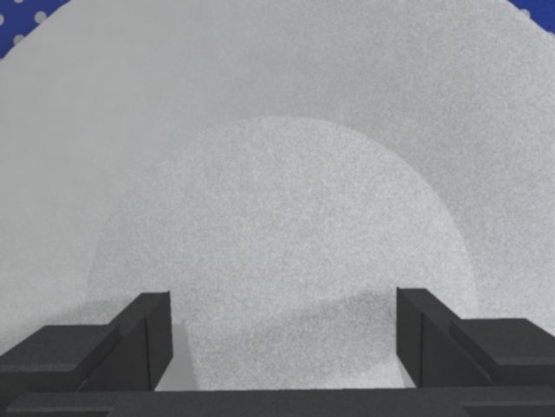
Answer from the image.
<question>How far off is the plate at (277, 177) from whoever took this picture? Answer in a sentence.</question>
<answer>Its depth is about 0.148 m.</answer>
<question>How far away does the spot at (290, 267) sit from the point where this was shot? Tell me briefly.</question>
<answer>Depth: 0.147 m.</answer>
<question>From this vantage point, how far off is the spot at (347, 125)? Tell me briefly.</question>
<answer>About 0.146 m from the camera.</answer>
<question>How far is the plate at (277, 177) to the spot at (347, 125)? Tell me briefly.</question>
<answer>Estimated: 0.031 m.</answer>
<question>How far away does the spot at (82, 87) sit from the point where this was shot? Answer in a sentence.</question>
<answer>The depth is 0.140 m.</answer>
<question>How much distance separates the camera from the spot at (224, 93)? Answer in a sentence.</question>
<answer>It's 0.146 m away.</answer>
